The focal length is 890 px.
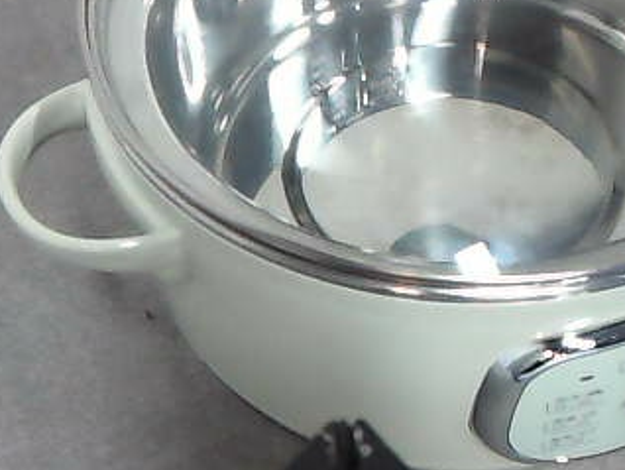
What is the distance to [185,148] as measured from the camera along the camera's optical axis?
25.5cm

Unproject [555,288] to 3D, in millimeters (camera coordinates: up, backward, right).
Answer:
(-13, -215, 59)

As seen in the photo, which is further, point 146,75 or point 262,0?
point 262,0

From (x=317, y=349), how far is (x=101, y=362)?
15.1 cm

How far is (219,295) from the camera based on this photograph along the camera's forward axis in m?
0.266

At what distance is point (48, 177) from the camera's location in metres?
0.432

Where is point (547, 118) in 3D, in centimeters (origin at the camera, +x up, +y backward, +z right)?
(4.8, -37.2, 9.8)

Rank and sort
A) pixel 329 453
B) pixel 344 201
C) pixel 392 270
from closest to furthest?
pixel 329 453 → pixel 392 270 → pixel 344 201

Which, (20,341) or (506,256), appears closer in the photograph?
(506,256)

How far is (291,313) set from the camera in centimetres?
24.4

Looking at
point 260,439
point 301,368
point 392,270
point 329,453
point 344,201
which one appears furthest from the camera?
point 344,201

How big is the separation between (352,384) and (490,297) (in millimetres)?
59

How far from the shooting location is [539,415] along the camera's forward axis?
0.248 meters

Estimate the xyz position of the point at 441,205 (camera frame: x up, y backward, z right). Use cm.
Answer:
(1.2, -36.6, 5.3)

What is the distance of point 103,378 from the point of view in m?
0.367

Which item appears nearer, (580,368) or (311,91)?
(580,368)

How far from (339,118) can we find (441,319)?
0.573 ft

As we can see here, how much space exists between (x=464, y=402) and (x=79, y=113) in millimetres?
152

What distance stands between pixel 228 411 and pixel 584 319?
17.1 cm

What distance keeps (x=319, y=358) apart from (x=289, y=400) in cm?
4.0

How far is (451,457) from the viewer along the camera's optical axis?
0.280 m

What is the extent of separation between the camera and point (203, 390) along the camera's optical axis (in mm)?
360

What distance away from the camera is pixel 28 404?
1.192 feet
